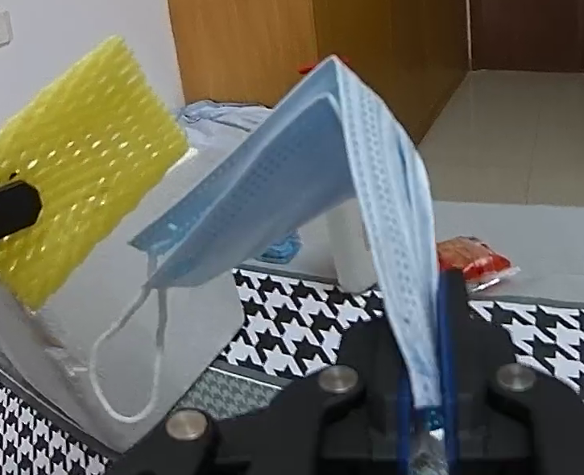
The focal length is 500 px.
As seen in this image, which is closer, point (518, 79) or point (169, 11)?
point (169, 11)

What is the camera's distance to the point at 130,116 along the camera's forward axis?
0.196 metres

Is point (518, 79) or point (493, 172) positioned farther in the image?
point (518, 79)

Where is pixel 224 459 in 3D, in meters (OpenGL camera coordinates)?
(-0.013, -0.036, -0.076)

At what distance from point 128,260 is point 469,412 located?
0.891ft

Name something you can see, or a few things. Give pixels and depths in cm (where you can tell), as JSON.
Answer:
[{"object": "face mask", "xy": [303, 186], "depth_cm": 14.3}, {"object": "foam net", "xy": [77, 162]}]

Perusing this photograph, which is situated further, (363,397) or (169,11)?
(169,11)

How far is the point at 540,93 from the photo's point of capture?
2.883 meters

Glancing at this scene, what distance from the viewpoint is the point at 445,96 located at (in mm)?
2931

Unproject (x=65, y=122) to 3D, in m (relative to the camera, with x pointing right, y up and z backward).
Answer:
(-0.095, 0.041, -0.183)

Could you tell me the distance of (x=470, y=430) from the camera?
7.3 centimetres

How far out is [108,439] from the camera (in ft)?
1.039

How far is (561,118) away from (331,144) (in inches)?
113.56

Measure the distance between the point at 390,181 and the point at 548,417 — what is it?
0.203ft

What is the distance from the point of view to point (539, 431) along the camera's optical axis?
6.5 cm

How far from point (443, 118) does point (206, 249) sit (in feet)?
9.359

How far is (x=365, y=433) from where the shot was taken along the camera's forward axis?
0.250ft

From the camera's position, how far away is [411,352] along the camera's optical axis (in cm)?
8.6
